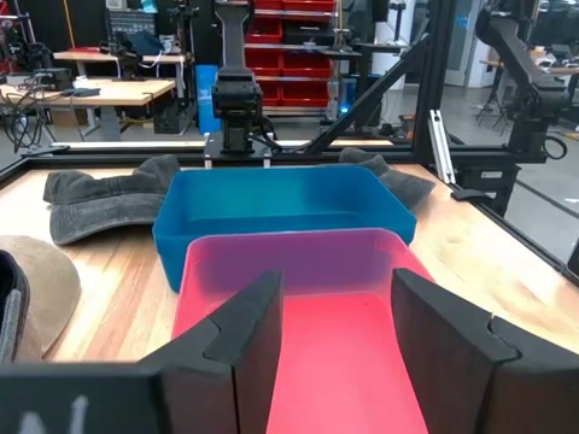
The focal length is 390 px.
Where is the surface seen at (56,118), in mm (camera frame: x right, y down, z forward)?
(-1266, -533, 2156)

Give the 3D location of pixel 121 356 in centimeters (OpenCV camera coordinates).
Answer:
(-13.2, 11.0, 31.0)

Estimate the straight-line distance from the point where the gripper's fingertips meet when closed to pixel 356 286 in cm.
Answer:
28.6

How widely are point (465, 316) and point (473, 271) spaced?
39.4 centimetres

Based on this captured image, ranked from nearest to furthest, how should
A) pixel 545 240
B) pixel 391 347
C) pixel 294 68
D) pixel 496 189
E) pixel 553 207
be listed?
pixel 391 347 < pixel 496 189 < pixel 545 240 < pixel 553 207 < pixel 294 68

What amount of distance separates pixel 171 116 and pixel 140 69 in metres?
0.828

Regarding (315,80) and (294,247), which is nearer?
(294,247)

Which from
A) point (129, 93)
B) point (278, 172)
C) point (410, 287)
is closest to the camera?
point (410, 287)

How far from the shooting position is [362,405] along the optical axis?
0.269 m

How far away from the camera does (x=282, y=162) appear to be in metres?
0.756

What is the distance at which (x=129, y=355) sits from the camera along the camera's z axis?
12.20 inches

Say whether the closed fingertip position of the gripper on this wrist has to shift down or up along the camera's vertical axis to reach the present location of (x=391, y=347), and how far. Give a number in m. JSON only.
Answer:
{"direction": "down", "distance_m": 0.088}

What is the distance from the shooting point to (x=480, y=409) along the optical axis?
0.201ft

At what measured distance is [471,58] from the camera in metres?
4.375

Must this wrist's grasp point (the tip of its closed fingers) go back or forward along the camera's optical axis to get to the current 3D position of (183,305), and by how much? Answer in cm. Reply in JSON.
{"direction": "forward", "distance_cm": 17.4}

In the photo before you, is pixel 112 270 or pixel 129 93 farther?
pixel 129 93

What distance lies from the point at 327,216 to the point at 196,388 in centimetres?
50.3

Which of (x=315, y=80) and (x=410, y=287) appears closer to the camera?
(x=410, y=287)

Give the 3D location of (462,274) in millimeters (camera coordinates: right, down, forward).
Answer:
(191, 63, 423)

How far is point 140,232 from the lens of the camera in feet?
1.635

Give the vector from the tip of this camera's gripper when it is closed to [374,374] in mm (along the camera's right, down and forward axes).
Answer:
(51, 100, 185)

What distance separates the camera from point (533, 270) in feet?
1.408

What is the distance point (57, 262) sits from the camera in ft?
1.257

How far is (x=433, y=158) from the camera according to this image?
2.479ft

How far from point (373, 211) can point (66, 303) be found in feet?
1.144

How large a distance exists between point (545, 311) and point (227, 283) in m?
0.306

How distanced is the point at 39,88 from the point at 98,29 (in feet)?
5.941
